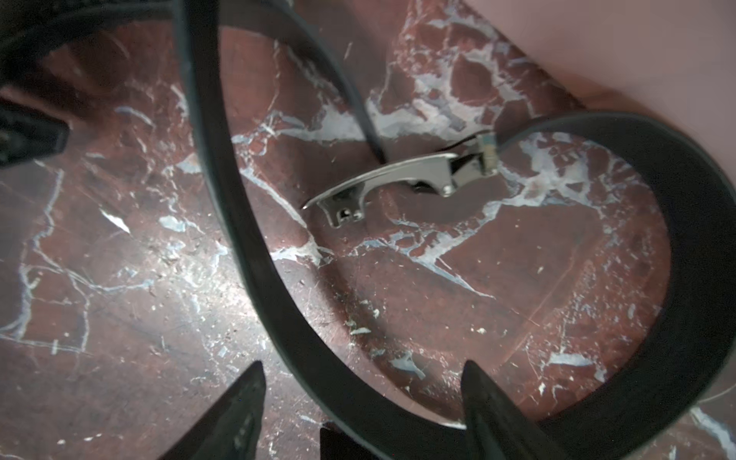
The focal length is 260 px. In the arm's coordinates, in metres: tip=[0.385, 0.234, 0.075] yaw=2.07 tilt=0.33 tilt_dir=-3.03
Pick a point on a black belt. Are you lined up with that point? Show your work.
Black belt: pixel (645, 396)
Going straight down, the gripper lands at: (350, 299)
Gap right in the image ≈ 0.188 m
Gap up in the image ≈ -0.062 m
Image right, in the arm's axes = (cos(yaw), sin(yaw)) = (cos(2.07), sin(2.07)) = (-0.479, 0.878)
Image up, in the arm's axes = (-sin(yaw), cos(yaw)) = (-0.878, -0.479)
Move = gap right * image right + gap up * image up = 0.188 * (-0.479, 0.878) + (-0.062) * (-0.878, -0.479) = (-0.036, 0.195) m
New position = tip + move = (0.385, 0.234) + (-0.036, 0.195) = (0.349, 0.429) m
Length of the move = sqrt((-0.036)^2 + 0.195^2) = 0.198 m
Lined up (within 0.02 m)? 0.198 >= 0.02, so no
